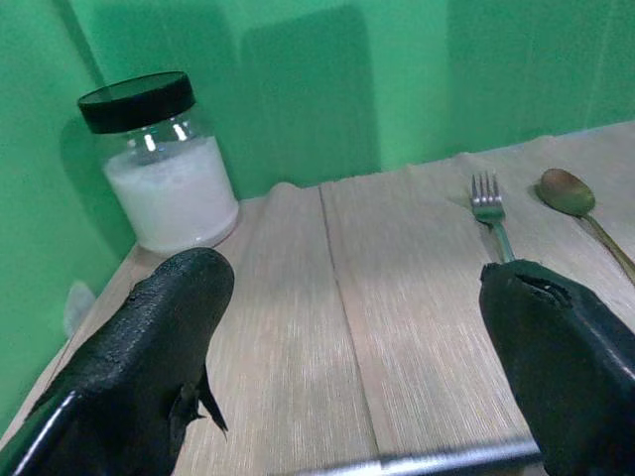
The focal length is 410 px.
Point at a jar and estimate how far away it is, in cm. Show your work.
Pixel: (162, 163)
Edges: (110, 184), (217, 143)
Span in the image = √((217 − 110)² + (184 − 143)²) = 115 px
Actual span ≈ 10.8 cm
Depth = focal length × actual span / span in the image = 410 × 10.8 / 115 = 38.5 cm
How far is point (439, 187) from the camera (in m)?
0.429
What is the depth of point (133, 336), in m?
0.064
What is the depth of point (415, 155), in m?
0.476
